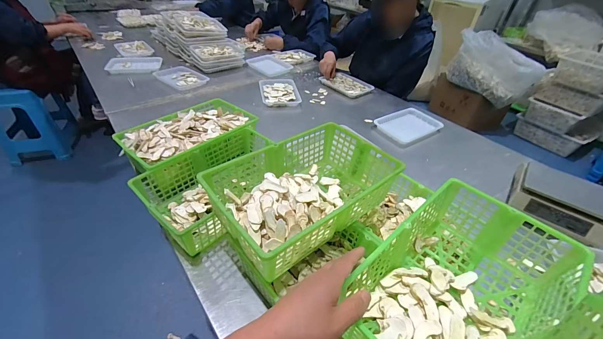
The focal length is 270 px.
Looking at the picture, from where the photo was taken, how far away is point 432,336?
0.363 meters

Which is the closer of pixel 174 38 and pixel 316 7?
pixel 174 38

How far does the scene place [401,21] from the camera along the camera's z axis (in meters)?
1.212

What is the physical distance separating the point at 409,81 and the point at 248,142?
3.040 ft

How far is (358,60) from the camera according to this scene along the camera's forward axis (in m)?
1.392

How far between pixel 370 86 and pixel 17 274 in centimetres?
184.5

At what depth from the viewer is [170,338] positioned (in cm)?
110.2

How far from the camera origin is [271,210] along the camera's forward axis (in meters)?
0.467

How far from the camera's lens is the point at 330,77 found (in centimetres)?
134.5

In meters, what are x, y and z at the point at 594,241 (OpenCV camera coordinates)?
(0.685, 0.168, 0.637)

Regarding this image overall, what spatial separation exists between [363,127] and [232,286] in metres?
0.749

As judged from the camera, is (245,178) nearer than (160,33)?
Yes

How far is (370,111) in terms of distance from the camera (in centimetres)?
116.4

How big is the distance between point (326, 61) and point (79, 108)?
1837 mm

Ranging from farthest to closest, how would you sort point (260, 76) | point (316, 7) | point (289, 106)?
point (316, 7) → point (260, 76) → point (289, 106)

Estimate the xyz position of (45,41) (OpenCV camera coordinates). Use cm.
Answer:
(-144.5, -72.3, 153.9)

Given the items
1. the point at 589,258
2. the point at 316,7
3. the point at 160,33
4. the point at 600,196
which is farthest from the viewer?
the point at 316,7

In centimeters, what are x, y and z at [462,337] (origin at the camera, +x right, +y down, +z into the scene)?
(22.0, 23.0, 37.3)

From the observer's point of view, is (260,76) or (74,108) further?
(74,108)

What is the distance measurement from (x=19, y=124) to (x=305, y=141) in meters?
2.322

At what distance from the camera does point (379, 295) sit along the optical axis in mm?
415

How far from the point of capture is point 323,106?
3.863 ft

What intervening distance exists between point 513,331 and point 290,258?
33.6cm
